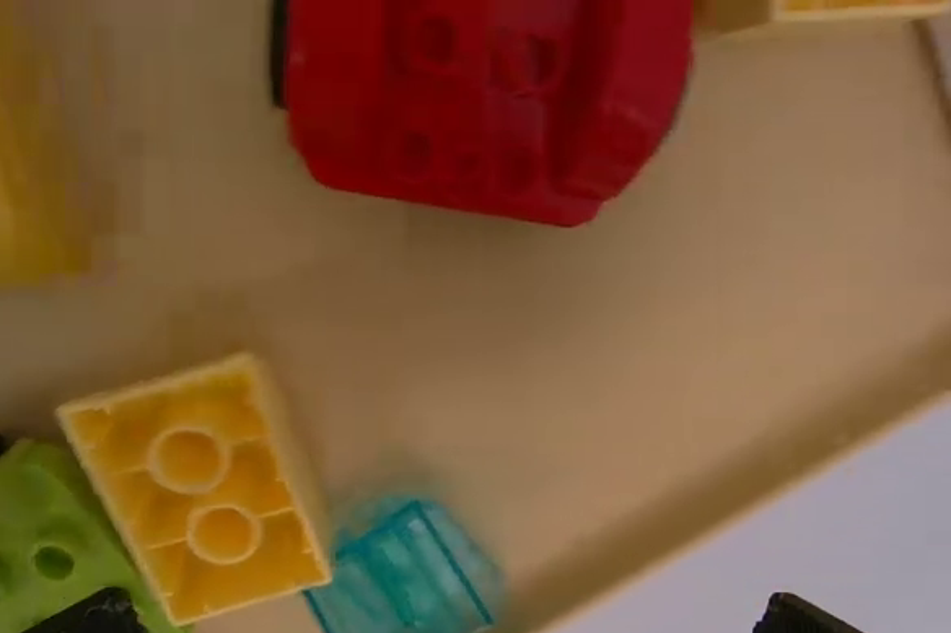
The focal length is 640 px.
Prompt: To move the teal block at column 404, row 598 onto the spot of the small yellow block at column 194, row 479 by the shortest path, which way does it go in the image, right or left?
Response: Left

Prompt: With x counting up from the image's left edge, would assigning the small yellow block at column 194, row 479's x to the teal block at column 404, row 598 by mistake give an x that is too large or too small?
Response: Too small

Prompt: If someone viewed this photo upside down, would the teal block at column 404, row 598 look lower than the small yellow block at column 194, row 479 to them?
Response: No

